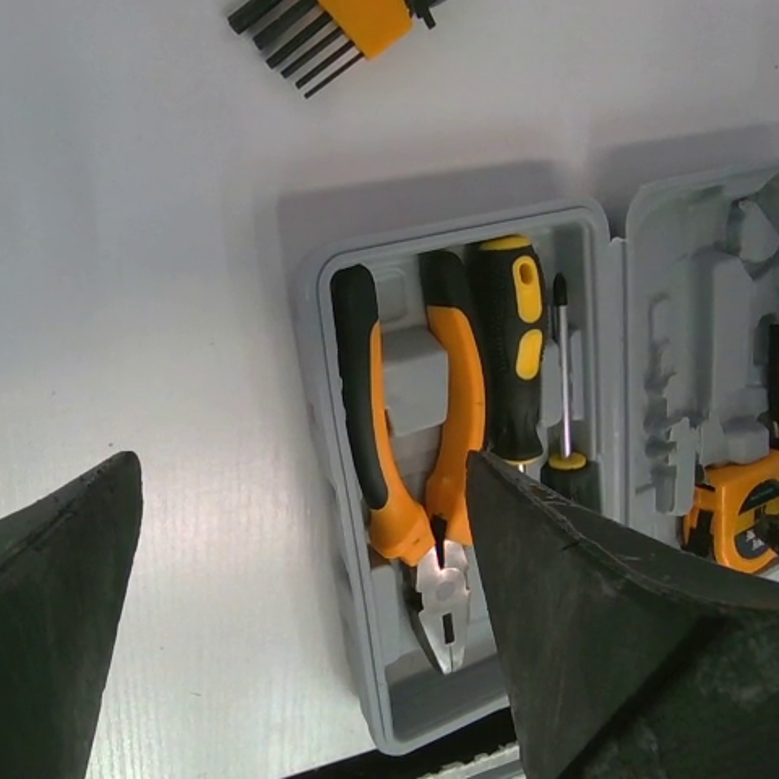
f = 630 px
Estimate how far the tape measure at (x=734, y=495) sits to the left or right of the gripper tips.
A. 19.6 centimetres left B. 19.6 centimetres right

B. 19.6 centimetres right

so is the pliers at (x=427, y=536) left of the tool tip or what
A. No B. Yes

A. No

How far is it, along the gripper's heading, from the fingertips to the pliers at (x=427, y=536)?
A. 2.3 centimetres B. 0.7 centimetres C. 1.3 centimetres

A. 2.3 centimetres

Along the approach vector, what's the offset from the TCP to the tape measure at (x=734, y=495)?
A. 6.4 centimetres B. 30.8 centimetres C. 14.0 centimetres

A. 6.4 centimetres

